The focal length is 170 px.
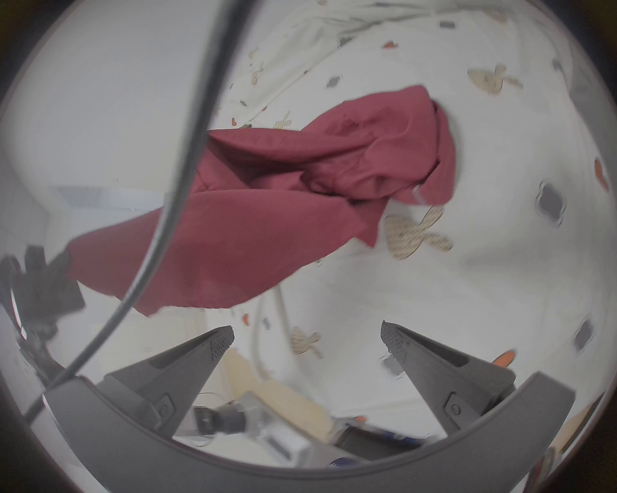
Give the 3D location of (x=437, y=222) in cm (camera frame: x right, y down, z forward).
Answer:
(15.2, -2.9, 16.5)

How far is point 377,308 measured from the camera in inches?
8.51

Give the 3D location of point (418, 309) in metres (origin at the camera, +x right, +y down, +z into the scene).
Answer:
(0.137, 0.079, 0.177)

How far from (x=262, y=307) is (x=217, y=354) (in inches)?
14.70

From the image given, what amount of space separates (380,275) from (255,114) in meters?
0.68

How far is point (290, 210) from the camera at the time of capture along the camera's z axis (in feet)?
0.42

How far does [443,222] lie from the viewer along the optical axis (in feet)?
0.52

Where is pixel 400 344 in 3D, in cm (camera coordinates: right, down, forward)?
(4.8, 5.2, 7.3)

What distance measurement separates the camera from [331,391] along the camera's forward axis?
266 millimetres

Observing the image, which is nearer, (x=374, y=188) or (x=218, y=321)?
(x=374, y=188)

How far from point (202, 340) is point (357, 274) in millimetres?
214

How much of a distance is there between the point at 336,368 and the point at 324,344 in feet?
0.17

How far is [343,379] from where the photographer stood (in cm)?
25.0

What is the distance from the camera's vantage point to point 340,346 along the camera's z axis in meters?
0.26

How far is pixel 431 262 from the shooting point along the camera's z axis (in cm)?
17.0

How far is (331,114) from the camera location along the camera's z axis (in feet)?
0.60

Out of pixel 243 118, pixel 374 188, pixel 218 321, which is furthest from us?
pixel 218 321

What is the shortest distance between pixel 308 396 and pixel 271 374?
0.505ft

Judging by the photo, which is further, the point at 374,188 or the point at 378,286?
the point at 378,286

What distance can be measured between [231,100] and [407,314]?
948 mm

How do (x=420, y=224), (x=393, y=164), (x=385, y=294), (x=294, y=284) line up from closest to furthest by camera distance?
(x=393, y=164) < (x=420, y=224) < (x=385, y=294) < (x=294, y=284)

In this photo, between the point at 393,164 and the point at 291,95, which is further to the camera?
the point at 291,95

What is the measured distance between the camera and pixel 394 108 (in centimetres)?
12.2
